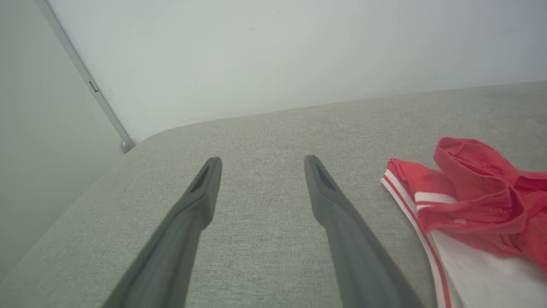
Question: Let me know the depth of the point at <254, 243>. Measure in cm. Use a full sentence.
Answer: Looking through the camera, the point at <254, 243> is about 20.1 centimeters away.

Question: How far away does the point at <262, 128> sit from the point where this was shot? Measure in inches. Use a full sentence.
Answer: The distance from the camera to the point at <262, 128> is 15.9 inches.

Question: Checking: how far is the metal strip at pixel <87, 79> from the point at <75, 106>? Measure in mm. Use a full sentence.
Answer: Going straight from the metal strip at pixel <87, 79> to the point at <75, 106> covers 106 millimeters.

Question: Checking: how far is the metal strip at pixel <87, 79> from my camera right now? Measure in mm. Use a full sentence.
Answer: Relative to the camera, the metal strip at pixel <87, 79> sits at a depth of 668 millimeters.

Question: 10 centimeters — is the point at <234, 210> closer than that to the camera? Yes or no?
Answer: No.

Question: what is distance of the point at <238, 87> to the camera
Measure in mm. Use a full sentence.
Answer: The point at <238, 87> appears at a camera distance of 649 millimeters.

